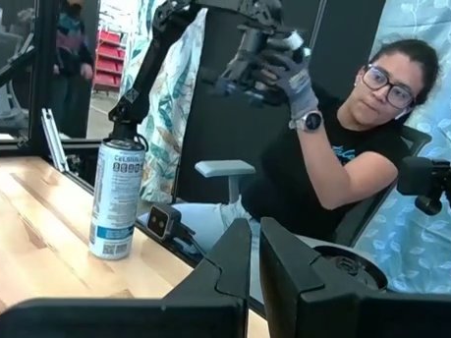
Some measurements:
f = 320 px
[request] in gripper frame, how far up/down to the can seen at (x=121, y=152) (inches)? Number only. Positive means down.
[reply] 1.9
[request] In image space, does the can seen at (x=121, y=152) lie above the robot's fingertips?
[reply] Yes
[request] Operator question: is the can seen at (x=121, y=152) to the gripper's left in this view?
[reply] Yes
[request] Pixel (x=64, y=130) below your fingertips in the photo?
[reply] No
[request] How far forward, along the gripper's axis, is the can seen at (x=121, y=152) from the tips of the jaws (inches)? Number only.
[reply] 11.2
